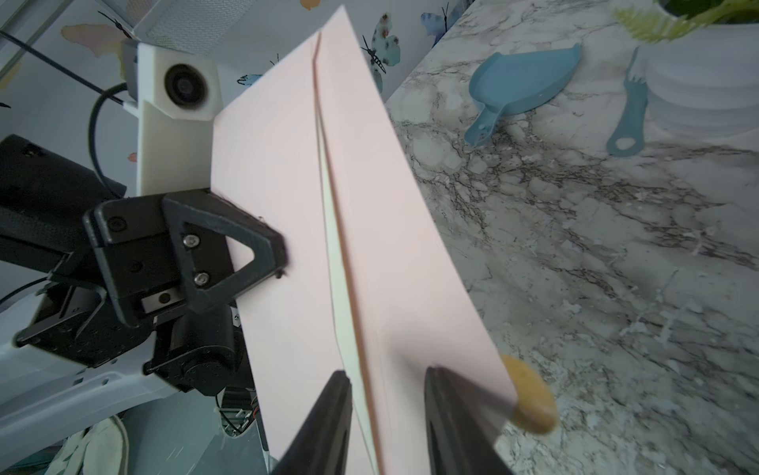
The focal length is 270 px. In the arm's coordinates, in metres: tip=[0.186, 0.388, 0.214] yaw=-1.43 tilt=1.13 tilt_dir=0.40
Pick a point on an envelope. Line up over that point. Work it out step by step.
Envelope: at (367, 307)
Going straight down, the gripper lands at: (488, 415)
Offset right in the image: about -0.002 m
Offset up in the image: about 0.024 m
Image right, in the arm's axes = (cos(yaw), sin(yaw)) = (cos(-1.43), sin(-1.43)) = (0.140, -0.990)
Image up, in the arm's axes = (-sin(yaw), cos(yaw)) = (0.990, 0.140)
Move = offset right * image right + offset up * image up = -0.002 * (0.140, -0.990) + 0.024 * (0.990, 0.140) = (0.023, 0.005) m
Target = tip + move = (0.186, 0.388) + (0.023, 0.005) = (0.209, 0.393) m
Length of the move = sqrt(0.023^2 + 0.005^2) = 0.024 m
Lined up to begin with (within 0.02 m)? 0.024 >= 0.02, so no
